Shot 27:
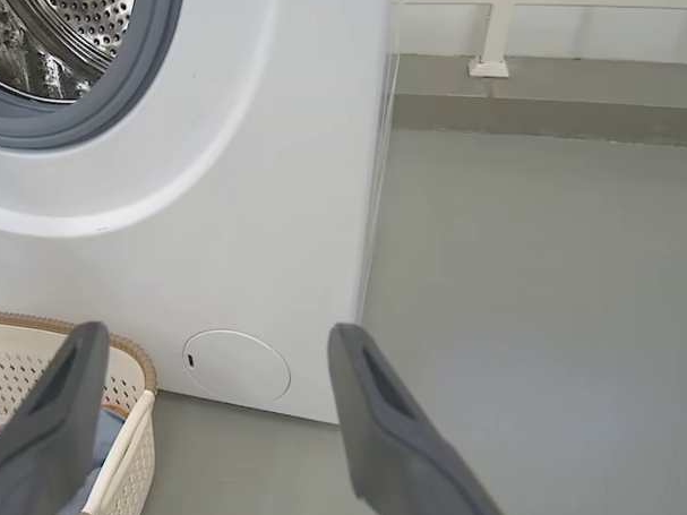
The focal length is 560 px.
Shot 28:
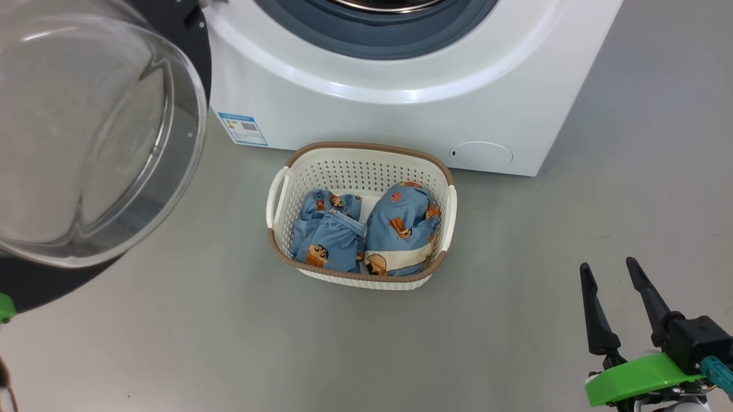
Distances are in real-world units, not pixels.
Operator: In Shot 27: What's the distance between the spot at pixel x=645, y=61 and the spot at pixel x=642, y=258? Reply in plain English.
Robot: 0.609 meters or so.
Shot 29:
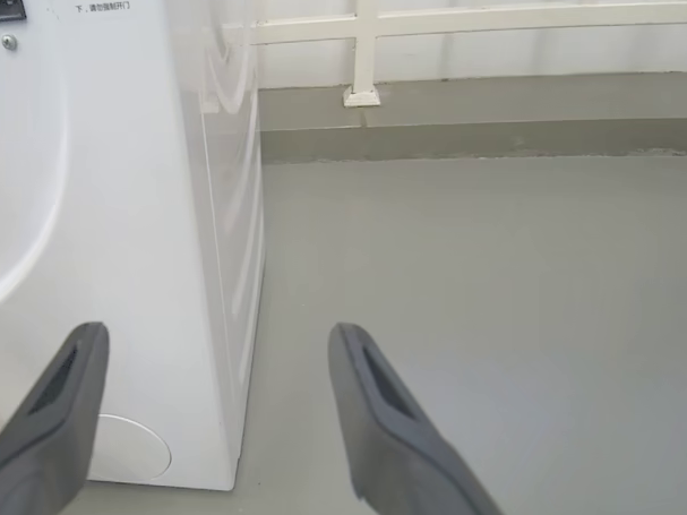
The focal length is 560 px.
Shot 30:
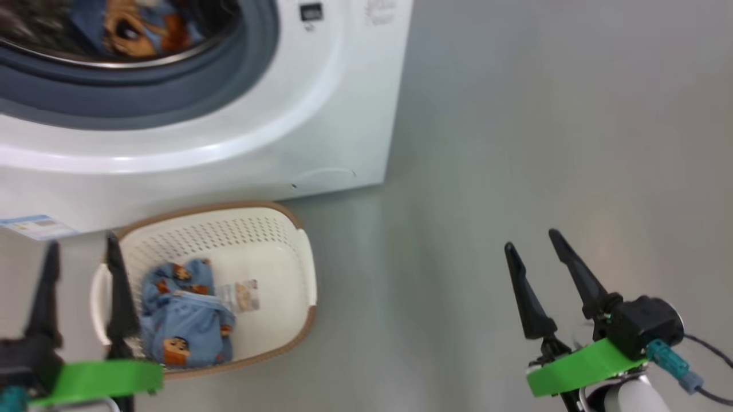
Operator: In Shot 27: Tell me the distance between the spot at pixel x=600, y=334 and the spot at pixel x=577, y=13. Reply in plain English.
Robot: Straight line: 0.773 meters.
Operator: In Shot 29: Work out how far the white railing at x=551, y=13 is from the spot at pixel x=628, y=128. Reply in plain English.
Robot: Roughly 0.243 meters.
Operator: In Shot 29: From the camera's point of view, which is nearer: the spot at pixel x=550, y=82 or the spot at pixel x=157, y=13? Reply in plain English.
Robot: The spot at pixel x=157, y=13, it seems.
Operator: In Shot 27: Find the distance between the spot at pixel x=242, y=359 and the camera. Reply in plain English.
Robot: 0.510 meters or so.
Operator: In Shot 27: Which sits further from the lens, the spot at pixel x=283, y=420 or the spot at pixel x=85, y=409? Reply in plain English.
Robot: The spot at pixel x=283, y=420 sits farther back.
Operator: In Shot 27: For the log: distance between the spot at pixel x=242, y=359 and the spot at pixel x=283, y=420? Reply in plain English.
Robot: Estimated: 0.097 meters.
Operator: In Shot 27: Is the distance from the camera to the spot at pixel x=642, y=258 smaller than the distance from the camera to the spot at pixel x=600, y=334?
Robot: No
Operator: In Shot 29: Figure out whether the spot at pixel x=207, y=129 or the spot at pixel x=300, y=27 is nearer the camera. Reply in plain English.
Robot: It's the spot at pixel x=207, y=129.
